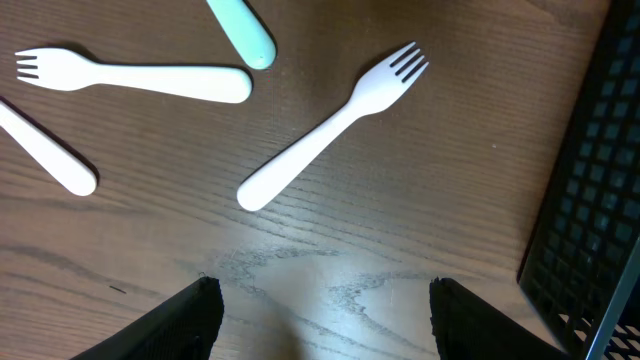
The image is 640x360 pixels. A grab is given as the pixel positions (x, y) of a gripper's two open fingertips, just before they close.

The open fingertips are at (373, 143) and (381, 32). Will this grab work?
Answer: No

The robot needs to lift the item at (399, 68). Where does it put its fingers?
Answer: [[352, 62], [401, 115]]

